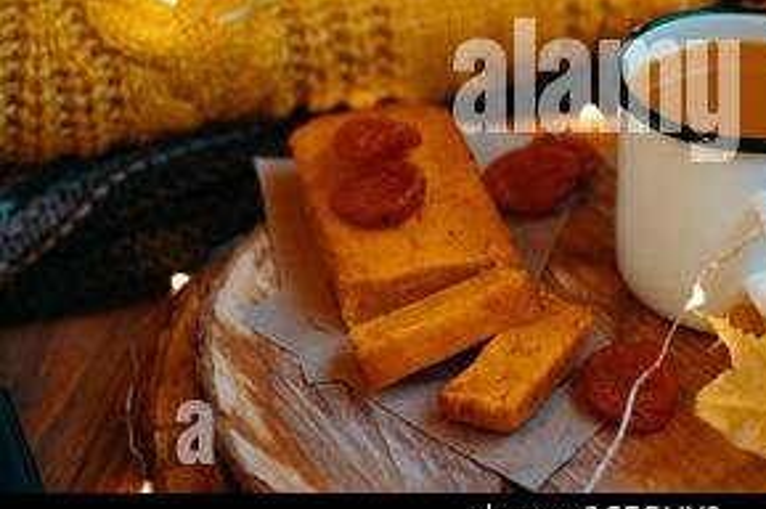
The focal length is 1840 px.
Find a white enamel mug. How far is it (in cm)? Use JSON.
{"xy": [738, 184], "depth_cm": 57.0}
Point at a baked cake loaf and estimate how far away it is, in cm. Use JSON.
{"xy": [412, 242], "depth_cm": 60.4}
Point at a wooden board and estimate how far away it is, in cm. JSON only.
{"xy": [412, 459], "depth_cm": 56.2}
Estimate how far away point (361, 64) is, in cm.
73.0
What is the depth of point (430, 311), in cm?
58.3
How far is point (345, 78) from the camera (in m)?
0.731
